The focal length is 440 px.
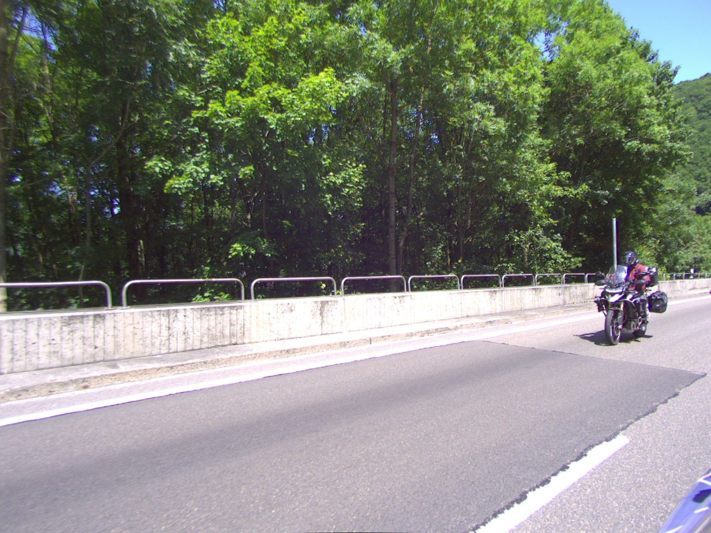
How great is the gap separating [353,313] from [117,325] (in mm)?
4441

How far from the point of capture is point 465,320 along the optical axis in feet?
35.9

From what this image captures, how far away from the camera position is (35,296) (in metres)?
12.0

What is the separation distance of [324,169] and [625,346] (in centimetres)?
872

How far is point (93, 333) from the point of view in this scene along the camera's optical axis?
6115mm

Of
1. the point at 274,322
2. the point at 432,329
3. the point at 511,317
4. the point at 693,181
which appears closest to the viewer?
the point at 274,322

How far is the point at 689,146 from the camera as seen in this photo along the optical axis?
26.9m

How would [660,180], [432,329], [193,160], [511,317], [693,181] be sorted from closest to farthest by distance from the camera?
1. [432,329]
2. [193,160]
3. [511,317]
4. [660,180]
5. [693,181]

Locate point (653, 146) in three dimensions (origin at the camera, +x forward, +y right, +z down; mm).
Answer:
(22975, 15641, -6049)

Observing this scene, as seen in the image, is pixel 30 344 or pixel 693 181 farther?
pixel 693 181

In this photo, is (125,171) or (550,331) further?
(125,171)

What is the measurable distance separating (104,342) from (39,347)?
0.74 metres

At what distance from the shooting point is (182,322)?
273 inches

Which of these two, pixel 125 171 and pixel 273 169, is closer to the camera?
pixel 273 169

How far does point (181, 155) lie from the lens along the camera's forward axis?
11.1 meters

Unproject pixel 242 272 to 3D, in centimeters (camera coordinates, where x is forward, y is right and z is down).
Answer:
(1225, -312, 15)

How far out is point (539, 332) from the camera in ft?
32.4

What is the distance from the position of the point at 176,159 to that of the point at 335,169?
13.9 ft

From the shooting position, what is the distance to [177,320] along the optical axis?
6.88 meters

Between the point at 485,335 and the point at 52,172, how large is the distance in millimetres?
10585

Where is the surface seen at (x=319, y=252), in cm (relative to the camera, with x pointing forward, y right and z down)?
(1337, -108, -41)

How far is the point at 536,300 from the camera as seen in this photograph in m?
14.4

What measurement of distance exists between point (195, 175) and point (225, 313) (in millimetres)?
4169
